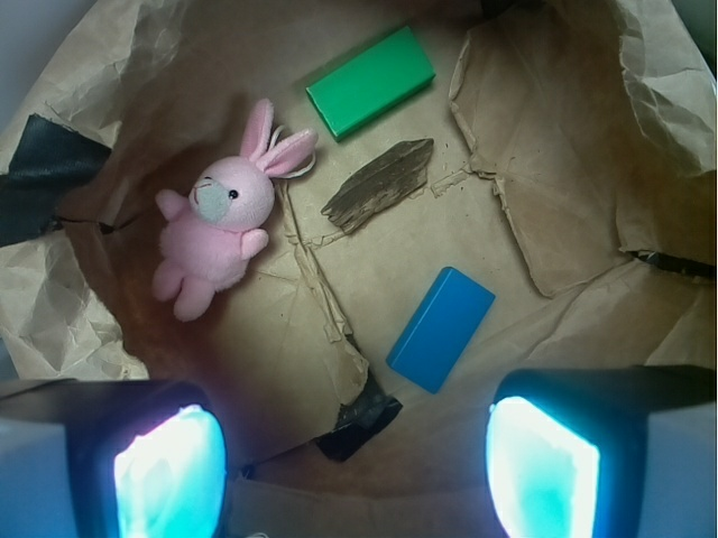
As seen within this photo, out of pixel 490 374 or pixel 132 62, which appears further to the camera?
pixel 490 374

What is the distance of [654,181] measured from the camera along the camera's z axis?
16.3 cm

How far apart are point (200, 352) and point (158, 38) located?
0.15 meters

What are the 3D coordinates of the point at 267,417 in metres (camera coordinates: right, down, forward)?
(-0.041, 0.079, 0.203)

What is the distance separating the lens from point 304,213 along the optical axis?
0.658 ft

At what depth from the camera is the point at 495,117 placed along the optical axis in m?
0.19

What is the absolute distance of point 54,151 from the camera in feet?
0.33

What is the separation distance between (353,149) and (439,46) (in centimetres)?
7.0

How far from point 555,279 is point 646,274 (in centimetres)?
4.2

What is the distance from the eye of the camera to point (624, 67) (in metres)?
0.10

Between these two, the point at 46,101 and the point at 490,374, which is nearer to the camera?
the point at 46,101

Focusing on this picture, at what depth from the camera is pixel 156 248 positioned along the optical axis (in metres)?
0.20

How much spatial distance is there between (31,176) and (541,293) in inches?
8.65

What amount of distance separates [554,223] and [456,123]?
0.246 feet

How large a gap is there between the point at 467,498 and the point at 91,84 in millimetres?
252

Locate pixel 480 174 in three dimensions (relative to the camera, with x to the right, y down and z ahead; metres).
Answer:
(0.074, -0.053, 0.194)

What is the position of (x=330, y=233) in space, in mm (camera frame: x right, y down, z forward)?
(-6, -22, 201)

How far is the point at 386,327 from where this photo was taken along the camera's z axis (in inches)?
7.99

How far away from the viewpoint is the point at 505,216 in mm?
200

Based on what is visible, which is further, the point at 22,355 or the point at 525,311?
the point at 525,311

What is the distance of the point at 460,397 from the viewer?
200 millimetres
